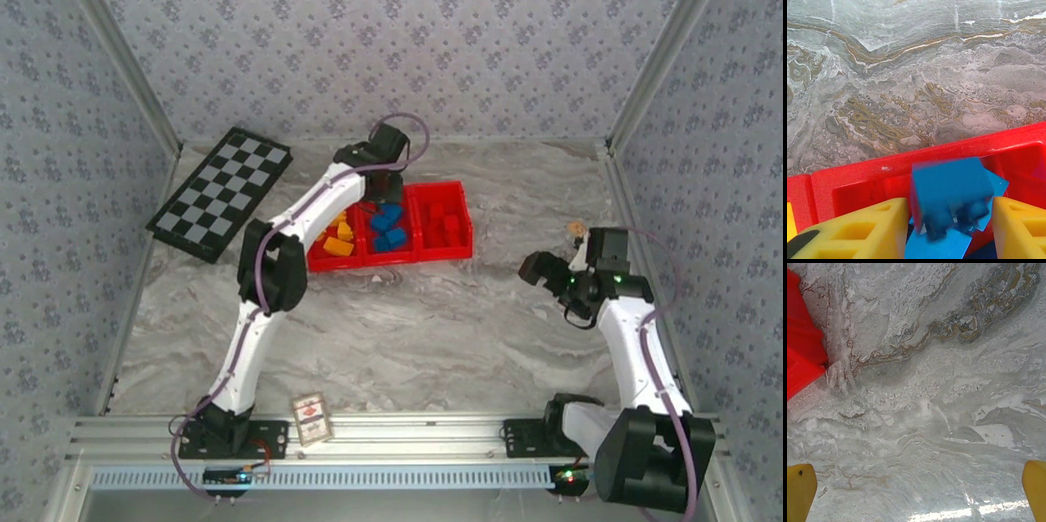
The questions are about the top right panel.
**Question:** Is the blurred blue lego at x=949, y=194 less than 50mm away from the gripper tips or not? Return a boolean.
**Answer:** true

